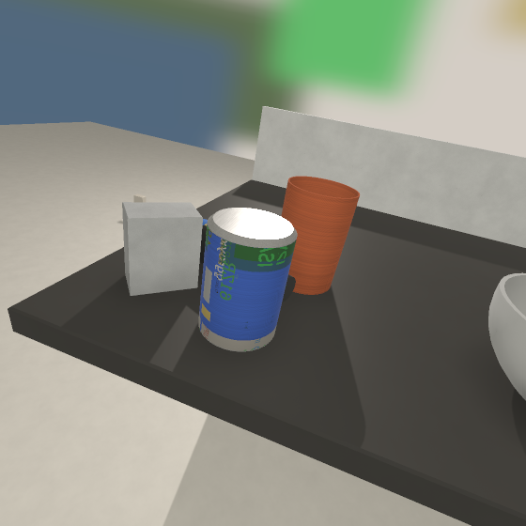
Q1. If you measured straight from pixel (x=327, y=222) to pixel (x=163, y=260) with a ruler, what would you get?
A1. approximately 17.3 centimeters

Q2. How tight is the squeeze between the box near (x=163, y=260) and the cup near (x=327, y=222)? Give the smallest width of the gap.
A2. approximately 9.6 centimeters

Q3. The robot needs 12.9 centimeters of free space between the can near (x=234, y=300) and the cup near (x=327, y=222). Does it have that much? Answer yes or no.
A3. no

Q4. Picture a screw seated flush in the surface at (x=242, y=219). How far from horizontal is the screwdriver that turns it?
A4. approximately 90°

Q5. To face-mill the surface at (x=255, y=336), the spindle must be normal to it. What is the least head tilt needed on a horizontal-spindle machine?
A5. approximately 0°

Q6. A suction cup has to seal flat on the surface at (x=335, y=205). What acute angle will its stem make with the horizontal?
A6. approximately 0°

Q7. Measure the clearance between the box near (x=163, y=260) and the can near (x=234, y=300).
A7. approximately 3.8 centimeters

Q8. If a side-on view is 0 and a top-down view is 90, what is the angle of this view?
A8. approximately 28°

